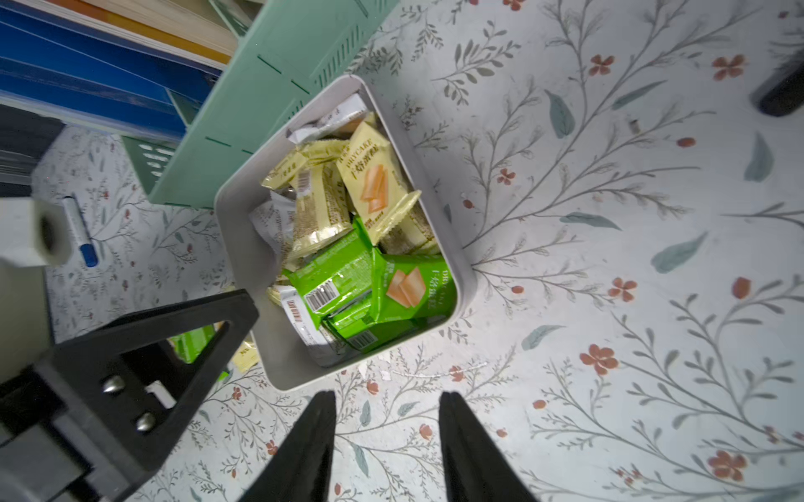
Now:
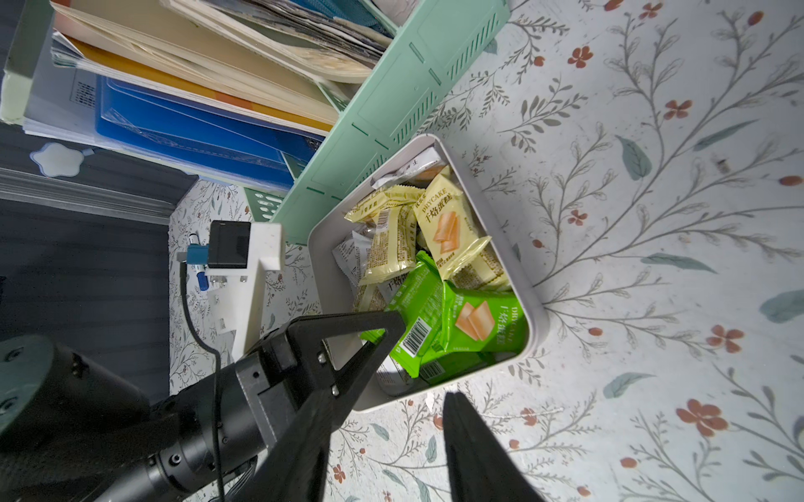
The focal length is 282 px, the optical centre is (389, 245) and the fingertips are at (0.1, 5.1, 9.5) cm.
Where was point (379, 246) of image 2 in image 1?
[304, 212]
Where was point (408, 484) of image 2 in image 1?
[344, 449]
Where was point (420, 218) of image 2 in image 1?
[345, 175]
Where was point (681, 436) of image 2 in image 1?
[582, 377]
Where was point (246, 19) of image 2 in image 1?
out of view
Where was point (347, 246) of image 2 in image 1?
[266, 209]
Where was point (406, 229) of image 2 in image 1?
[334, 189]
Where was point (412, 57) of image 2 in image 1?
out of view
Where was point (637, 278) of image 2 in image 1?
[556, 236]
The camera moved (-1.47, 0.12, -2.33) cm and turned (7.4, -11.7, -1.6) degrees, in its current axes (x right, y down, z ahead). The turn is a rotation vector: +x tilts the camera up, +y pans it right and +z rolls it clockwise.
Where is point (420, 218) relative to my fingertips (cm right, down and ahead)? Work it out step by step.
Match in image 1: (345, 175)
Lens distortion: small
With the camera's turn undone = (345, 175) rotated by (-7.4, 11.7, 1.6) degrees = (405, 213)
Shift in x = 405 - 420 = -15 px
Pixels from centre = 405 - 389 = 16 px
Depth = (focal length * move right - pixels from centre * move ahead) / shift = (282 * (-1.47) - 16 * (-2.33)) / (-15) = (-414.54 - (-37.28)) / (-15) = -377.26 / (-15) = 25.2 cm
Right of the camera = (x - centre x) * depth / focal length = (420 - 389) * 25.2 / 282 = 2.8 cm
Down from the camera = (y - centre y) * depth / focal length = (218 - 245) * 25.2 / 282 = -2.4 cm
Offset = (right, down, depth) - fingertips = (2.8, -2.4, 25.2) - (0.1, 5.1, 9.5) = (2.7, -7.5, 15.7) cm
If I closed now, would that point be between the fingertips? no
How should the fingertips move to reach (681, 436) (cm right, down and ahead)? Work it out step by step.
Match in image 1: (582, 377)
Lens distortion: small, but non-square pixels can throw off triangulation
Depth ~ 17.5 cm
Right of the camera ~ 18.2 cm
Down from the camera ~ 11.1 cm
Offset = (right, down, depth) - fingertips = (18.2, 11.1, 17.5) - (0.1, 5.1, 9.5) = (18.1, 6.0, 8.0) cm
If I closed now, would that point be between the fingertips? no
